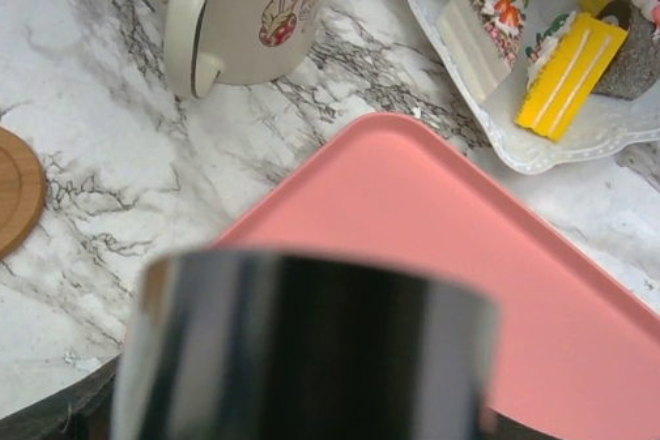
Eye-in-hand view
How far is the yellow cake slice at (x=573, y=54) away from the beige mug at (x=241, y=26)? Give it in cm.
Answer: 20.2 cm
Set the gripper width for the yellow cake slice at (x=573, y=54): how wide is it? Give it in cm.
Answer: 4.7 cm
